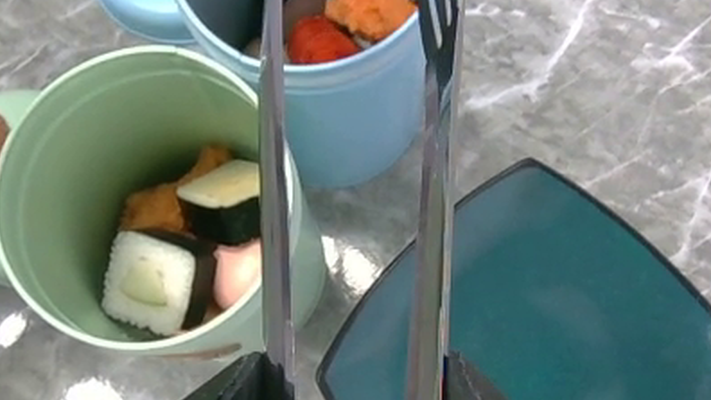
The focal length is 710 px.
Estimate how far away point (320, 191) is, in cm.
40.0
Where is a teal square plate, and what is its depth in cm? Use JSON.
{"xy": [582, 323], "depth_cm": 37.3}
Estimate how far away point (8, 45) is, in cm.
41.0
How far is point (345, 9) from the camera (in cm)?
32.3
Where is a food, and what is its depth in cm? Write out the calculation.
Position in the image: (158, 275)
Edges: (106, 269), (213, 294)
Apparent size = sqrt((213 - 106)^2 + (294 - 269)^2) = 110 px
Real size: about 4.6 cm
Depth = focal length * real size / apparent size = 710 * 4.6 / 110 = 29.7 cm
